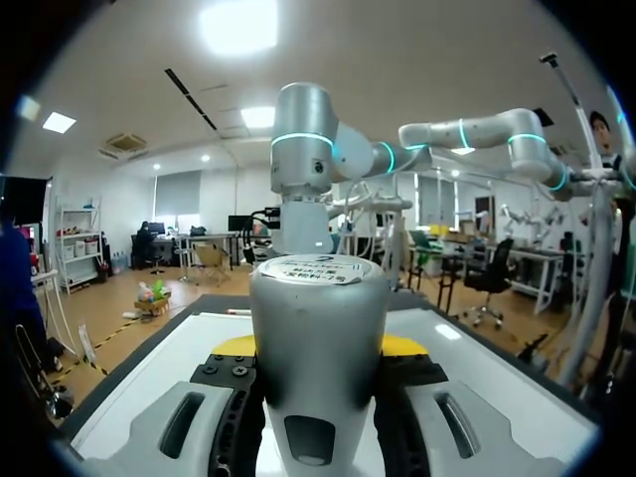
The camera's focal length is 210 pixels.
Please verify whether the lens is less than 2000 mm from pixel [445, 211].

no

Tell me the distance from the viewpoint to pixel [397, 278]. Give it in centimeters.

about 212.0 cm

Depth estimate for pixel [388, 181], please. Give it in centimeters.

about 492.0 cm

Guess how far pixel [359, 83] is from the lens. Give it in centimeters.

about 192.7 cm

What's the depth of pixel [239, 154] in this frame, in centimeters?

about 396.0 cm

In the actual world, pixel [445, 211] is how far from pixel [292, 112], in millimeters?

about 5038 mm

